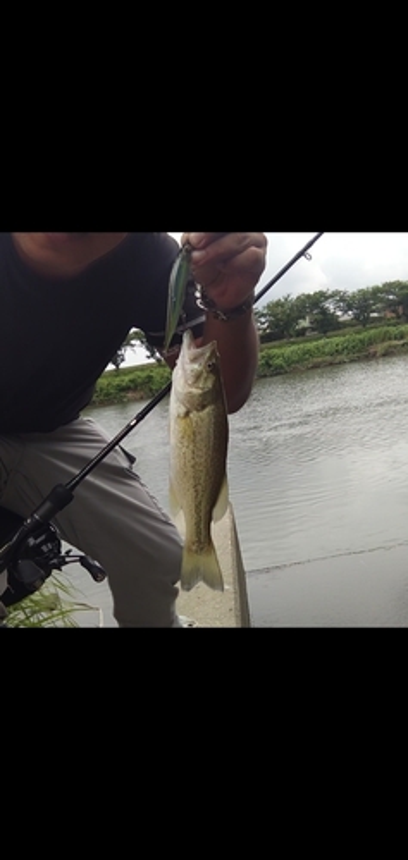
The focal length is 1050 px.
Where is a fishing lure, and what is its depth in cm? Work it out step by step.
Position in the image: (176, 291)
Edges: (166, 351), (186, 243)
Span in the image = sqrt((186 - 166)^2 + (351 - 243)^2) = 110 px
Real span: about 11.5 cm
Depth = focal length * real span / span in the image = 1050 * 11.5 / 110 = 109.8 cm
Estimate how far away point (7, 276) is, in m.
1.378
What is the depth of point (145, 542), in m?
1.584
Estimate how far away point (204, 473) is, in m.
1.162
